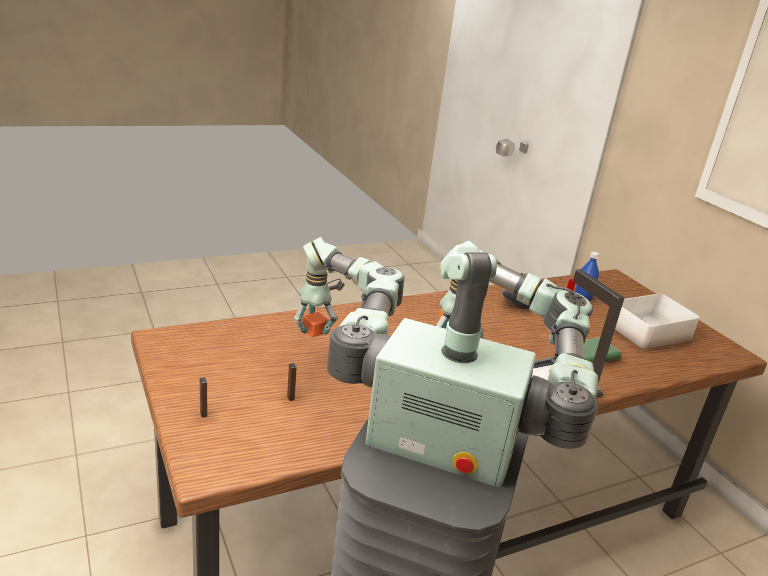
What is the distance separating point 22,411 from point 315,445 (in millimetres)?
1843

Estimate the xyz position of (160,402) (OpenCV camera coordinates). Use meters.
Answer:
(-0.621, 0.318, 1.897)

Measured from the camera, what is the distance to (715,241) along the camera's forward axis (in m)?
2.920

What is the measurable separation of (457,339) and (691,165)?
222.0 cm

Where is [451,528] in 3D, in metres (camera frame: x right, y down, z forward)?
(0.116, 0.412, 1.171)

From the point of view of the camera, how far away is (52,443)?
2840 millimetres

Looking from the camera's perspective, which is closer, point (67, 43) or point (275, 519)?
point (275, 519)

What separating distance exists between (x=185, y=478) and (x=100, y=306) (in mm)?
2494

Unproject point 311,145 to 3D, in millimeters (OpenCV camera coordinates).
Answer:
(-757, -1487, 7124)

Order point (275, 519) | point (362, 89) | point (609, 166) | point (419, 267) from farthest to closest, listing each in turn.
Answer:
point (362, 89) > point (419, 267) > point (609, 166) > point (275, 519)

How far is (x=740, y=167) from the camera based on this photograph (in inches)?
108.76

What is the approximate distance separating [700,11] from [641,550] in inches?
87.45

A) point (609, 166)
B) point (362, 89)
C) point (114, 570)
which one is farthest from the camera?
point (362, 89)

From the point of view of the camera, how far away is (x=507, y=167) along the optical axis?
13.568 ft

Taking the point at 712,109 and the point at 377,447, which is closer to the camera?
the point at 377,447

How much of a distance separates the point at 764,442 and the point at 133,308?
3214 mm

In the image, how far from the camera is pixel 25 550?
7.746ft

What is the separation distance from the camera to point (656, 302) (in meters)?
2.685

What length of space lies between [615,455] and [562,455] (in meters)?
0.262

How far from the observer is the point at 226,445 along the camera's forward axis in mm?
1771

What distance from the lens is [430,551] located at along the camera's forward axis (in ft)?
4.012

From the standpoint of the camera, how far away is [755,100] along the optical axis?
2674mm

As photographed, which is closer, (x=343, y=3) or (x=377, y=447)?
(x=377, y=447)
